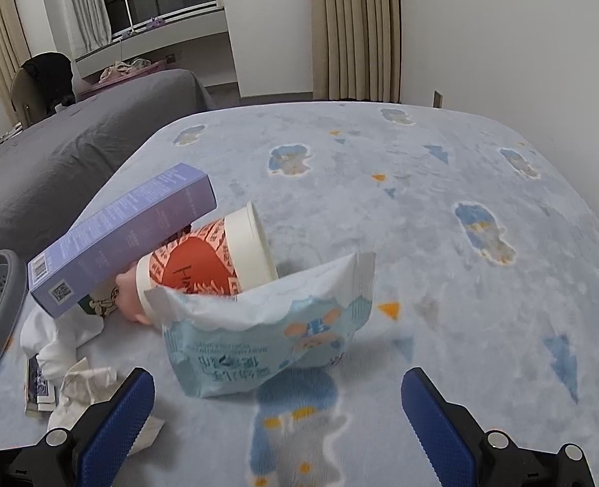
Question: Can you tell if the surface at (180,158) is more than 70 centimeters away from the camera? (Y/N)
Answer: N

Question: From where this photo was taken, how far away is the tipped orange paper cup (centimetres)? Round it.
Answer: 16

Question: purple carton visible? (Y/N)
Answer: Y

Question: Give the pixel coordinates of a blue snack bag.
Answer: (271,338)

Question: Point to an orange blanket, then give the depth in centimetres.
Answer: orange blanket not visible

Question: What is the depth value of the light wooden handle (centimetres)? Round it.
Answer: not visible

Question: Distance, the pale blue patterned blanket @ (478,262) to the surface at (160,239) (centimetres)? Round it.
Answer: 25

